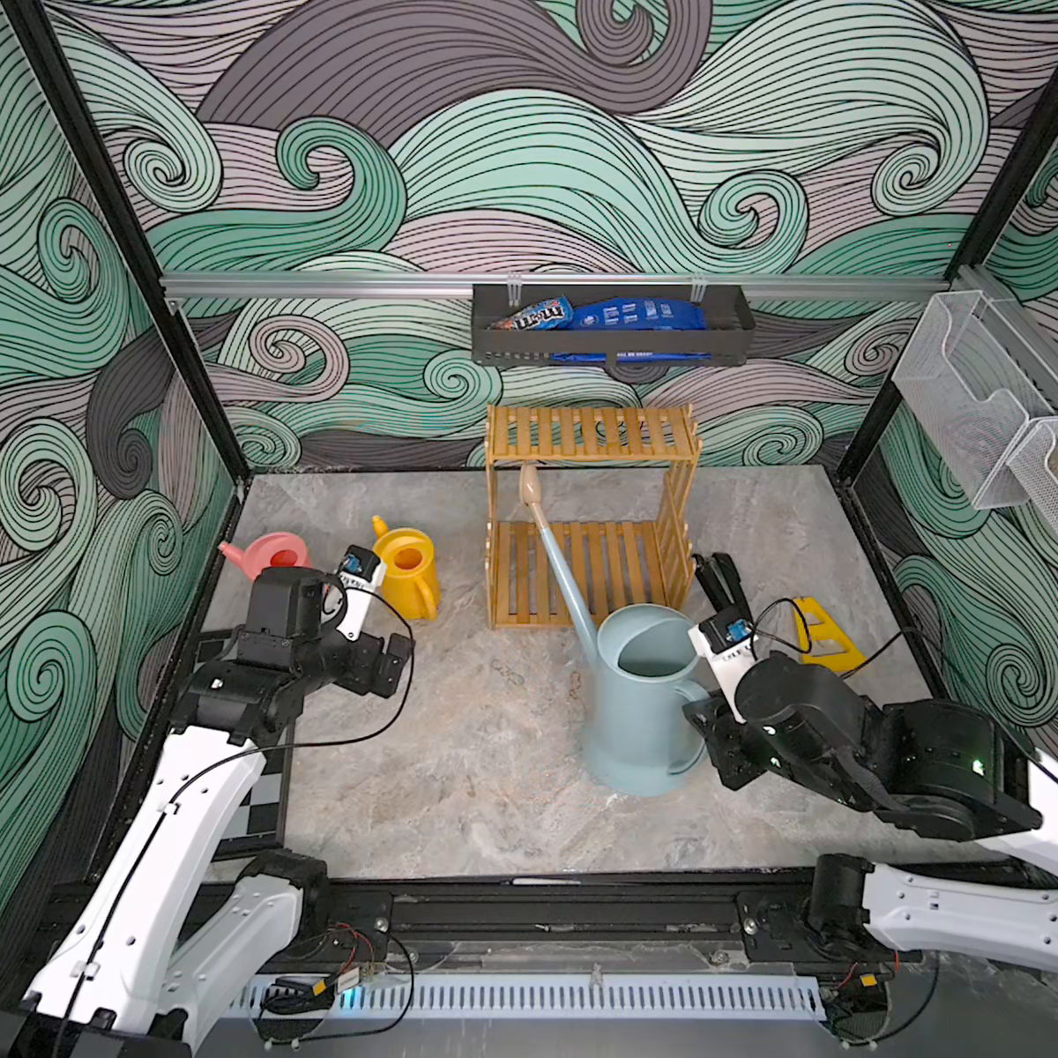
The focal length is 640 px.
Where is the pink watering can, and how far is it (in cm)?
(276, 548), 96.9 cm
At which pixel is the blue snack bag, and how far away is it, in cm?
(638, 312), 93.4 cm
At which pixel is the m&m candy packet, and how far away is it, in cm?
(556, 314), 93.2 cm
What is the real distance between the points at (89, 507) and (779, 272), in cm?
103.6
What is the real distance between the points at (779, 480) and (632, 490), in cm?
28.5
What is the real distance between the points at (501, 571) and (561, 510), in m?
0.192
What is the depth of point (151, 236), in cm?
92.5
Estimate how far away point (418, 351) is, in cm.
109.0
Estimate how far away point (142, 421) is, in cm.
96.5
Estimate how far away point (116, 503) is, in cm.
90.4
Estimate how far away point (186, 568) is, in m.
1.091
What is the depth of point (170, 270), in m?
0.962
